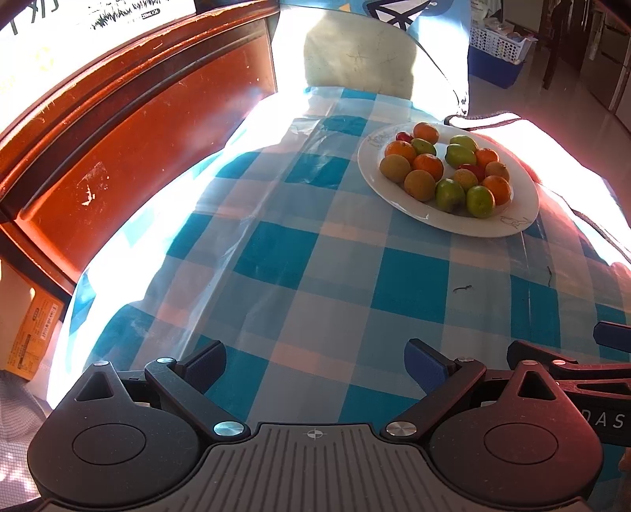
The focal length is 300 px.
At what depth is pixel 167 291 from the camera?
0.230m

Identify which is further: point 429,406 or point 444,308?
point 444,308

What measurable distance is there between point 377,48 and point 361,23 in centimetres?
4.7

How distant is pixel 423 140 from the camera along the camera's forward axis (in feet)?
0.915

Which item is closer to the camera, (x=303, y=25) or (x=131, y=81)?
(x=131, y=81)

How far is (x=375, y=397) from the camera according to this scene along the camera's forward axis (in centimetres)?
17.5

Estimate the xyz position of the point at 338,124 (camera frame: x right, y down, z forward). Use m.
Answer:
(0.030, -0.197, 0.356)

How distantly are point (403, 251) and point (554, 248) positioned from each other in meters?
0.169

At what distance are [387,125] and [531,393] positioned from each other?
33.7cm

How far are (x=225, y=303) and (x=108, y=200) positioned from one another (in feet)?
0.503

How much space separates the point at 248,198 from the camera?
28.2 centimetres

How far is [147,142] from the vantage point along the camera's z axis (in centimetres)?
24.1

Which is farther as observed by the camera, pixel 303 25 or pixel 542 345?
pixel 303 25

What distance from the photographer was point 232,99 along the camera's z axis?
34.6 centimetres

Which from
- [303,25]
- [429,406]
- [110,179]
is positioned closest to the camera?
[429,406]

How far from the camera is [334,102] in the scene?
0.398 meters

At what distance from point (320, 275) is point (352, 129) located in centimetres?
22.7

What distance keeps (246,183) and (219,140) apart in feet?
0.375

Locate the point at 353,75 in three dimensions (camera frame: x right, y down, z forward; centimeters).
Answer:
(6.1, -32.0, 39.8)

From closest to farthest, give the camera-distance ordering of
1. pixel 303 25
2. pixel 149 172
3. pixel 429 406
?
pixel 429 406 → pixel 149 172 → pixel 303 25

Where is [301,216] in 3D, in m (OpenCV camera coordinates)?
(-0.013, -0.051, 0.262)

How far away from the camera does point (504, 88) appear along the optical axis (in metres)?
1.210

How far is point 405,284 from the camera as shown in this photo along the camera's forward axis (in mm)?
216
